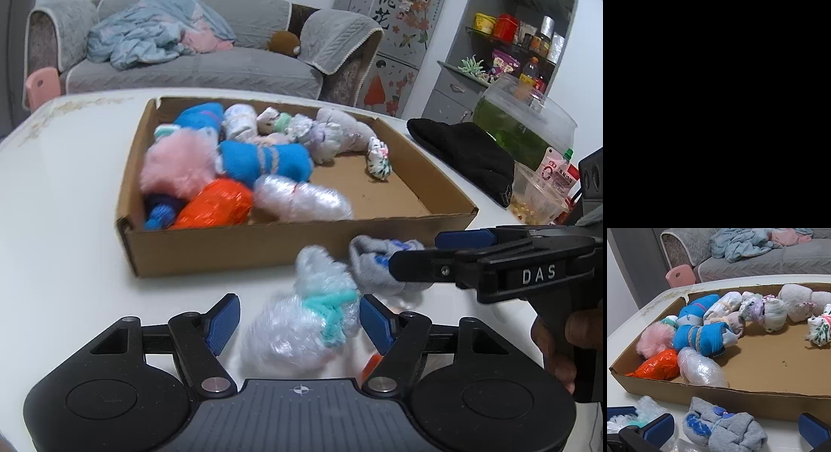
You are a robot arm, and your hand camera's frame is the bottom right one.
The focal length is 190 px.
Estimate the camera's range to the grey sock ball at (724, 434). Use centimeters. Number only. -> 14
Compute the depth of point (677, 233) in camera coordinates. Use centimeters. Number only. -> 125
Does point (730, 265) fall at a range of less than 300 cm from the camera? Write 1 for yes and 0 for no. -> 1
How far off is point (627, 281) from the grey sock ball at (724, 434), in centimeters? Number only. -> 162
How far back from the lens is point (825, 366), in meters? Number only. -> 0.20
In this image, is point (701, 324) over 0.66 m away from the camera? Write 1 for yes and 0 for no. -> 0
